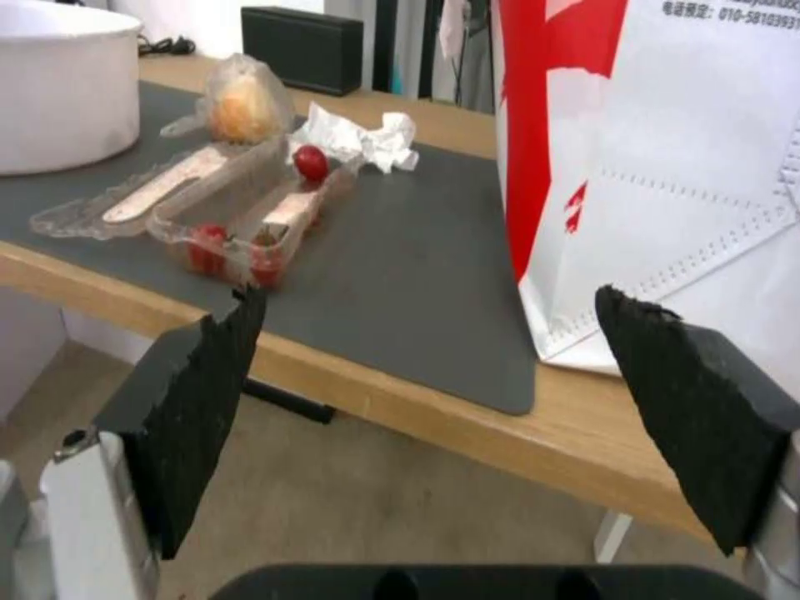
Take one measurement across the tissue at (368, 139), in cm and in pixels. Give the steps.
Physical size ≈ 14.6 cm
Endpoints: (296, 131), (410, 145)
Size in pixels = √((410 − 296)² + (145 − 131)²) = 115 px
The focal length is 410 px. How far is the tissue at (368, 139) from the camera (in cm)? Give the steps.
Depth = focal length × physical size ÷ size in pixels = 410 × 14.6 ÷ 115 = 52.1 cm
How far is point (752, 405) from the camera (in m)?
0.075
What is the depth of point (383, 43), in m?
0.942
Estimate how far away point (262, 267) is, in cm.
27.7
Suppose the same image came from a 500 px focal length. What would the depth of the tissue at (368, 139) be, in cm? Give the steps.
Depth = focal length × physical size ÷ size in pixels = 500 × 14.6 ÷ 115 = 63.5 cm
